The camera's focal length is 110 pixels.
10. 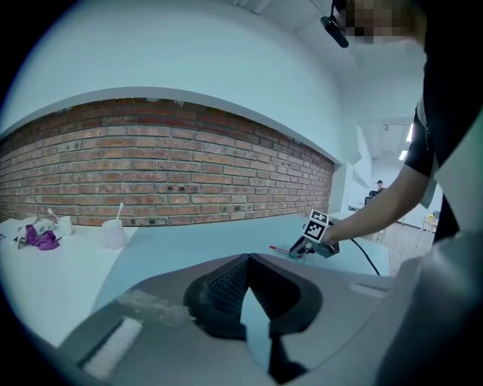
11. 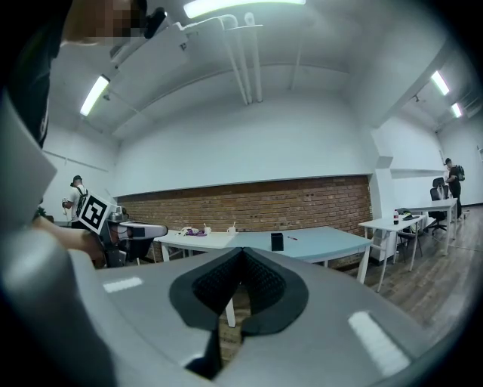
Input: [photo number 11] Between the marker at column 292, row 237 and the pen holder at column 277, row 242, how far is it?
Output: Roughly 351 mm.
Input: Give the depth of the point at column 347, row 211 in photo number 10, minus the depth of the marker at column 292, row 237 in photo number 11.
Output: 244 mm.
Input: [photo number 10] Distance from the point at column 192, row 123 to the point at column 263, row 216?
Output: Roughly 755 mm.
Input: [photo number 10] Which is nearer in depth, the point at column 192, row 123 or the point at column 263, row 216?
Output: The point at column 192, row 123.
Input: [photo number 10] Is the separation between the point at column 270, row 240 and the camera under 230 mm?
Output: No.
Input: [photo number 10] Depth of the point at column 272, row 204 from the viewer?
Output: Roughly 866 mm.
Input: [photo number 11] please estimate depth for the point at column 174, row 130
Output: Roughly 1764 mm.
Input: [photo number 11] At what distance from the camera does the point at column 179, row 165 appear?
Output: Roughly 1640 mm.
